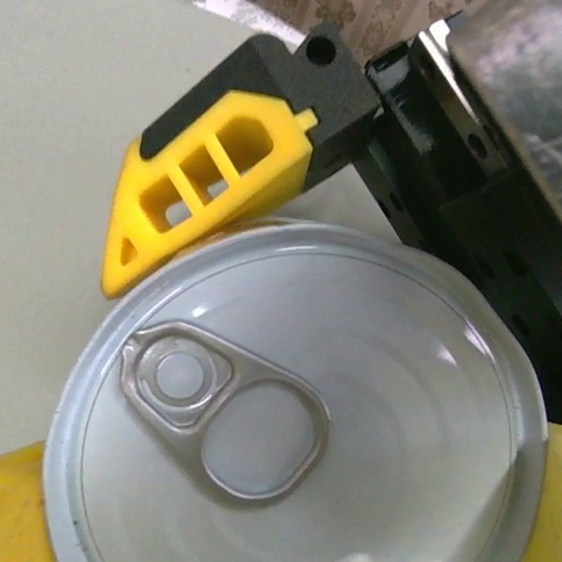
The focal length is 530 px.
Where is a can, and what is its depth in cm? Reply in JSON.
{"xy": [303, 411], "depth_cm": 7.8}
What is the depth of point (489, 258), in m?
0.11
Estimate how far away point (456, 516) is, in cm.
7.4
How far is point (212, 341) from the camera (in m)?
0.08
